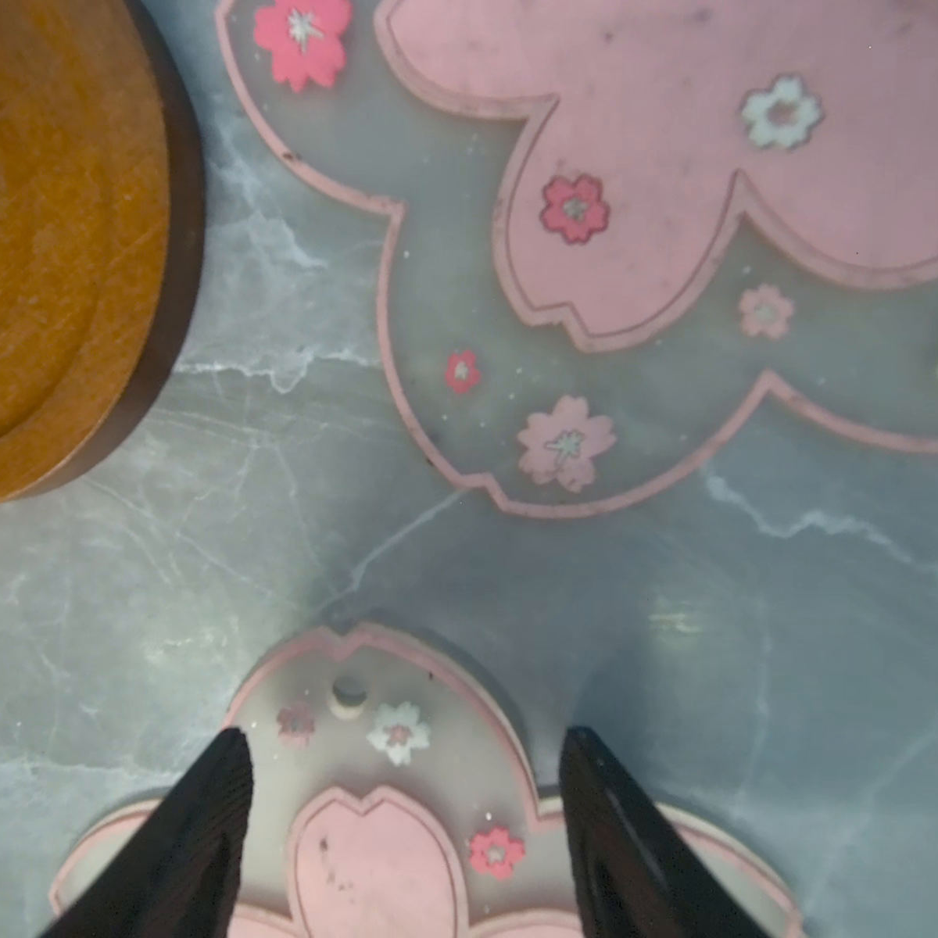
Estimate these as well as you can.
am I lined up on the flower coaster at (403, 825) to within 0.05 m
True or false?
True

